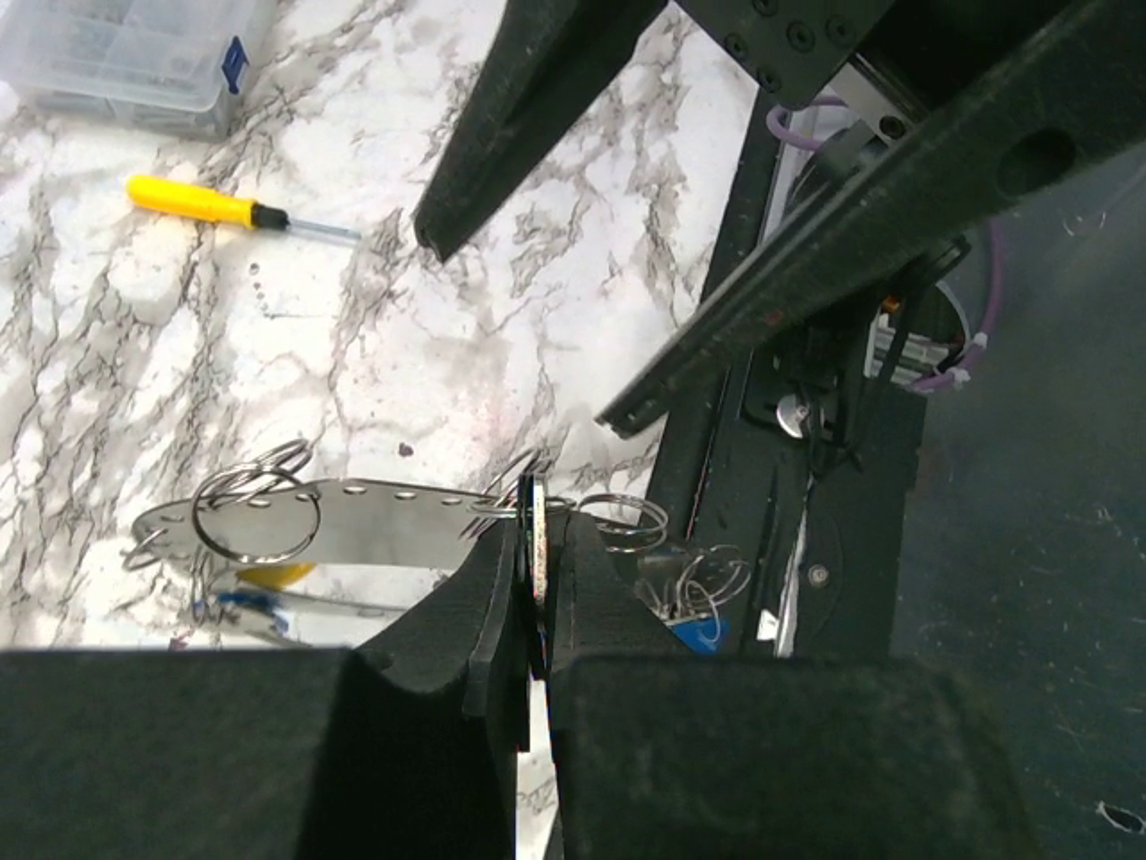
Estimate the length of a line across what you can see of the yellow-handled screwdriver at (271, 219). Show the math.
Physical size ≈ 14.3 cm
Edge pixels: (127, 187), (359, 239)
Apparent size = √((359 − 127)² + (239 − 187)²) = 238 px
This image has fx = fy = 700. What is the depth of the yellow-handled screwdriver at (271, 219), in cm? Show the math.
Depth = focal length × physical size / apparent size = 700 × 14.3 / 238 = 42.1 cm
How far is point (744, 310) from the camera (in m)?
0.116
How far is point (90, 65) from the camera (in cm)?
43.2
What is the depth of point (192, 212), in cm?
43.4
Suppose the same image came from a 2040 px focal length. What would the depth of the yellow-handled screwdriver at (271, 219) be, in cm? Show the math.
Depth = focal length × physical size / apparent size = 2040 × 14.3 / 238 = 122.6 cm
